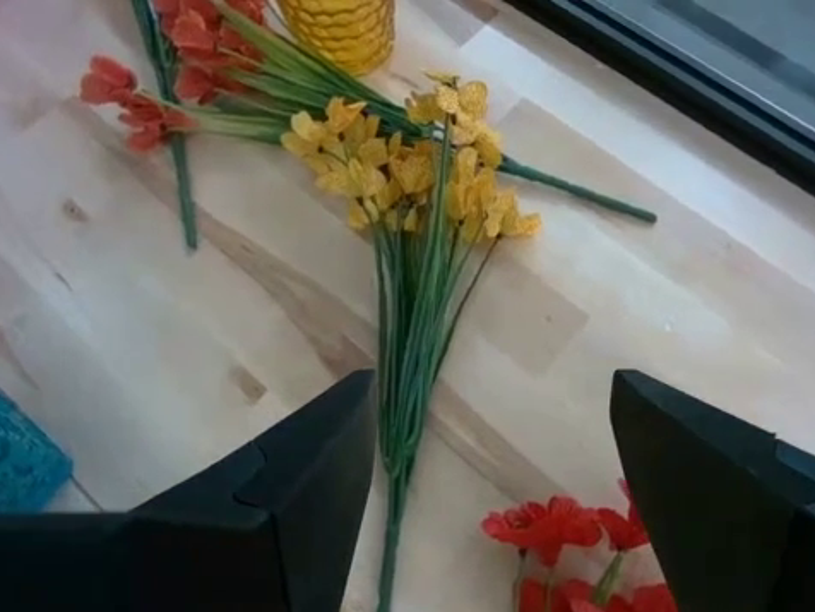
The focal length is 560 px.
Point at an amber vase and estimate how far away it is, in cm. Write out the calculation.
Location: (346, 26)
Edges: (298, 37), (392, 37)
Size in pixels = 392 - 298 = 94 px
Actual size ≈ 5.4 cm
Depth = focal length · actual size / size in pixels = 560 · 5.4 / 94 = 32.2 cm
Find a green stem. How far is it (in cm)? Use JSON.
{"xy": [514, 168], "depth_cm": 30.8}
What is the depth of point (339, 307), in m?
0.28
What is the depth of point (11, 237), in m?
0.29
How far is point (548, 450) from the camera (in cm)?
25.8
